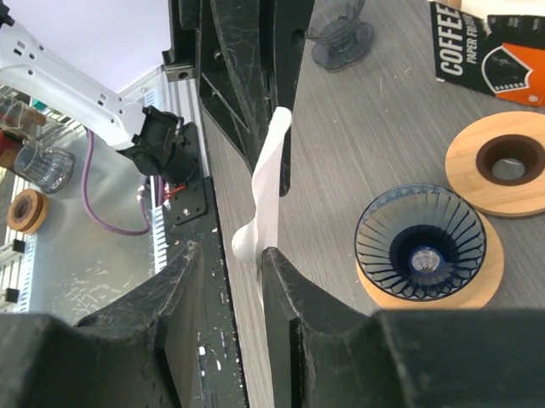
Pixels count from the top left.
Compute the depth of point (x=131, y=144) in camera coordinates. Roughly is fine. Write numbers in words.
Fifty centimetres

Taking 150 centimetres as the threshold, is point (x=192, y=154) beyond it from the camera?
No

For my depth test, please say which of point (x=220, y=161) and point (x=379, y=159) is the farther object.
Point (x=220, y=161)

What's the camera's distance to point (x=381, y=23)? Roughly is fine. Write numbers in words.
Fifty-nine centimetres

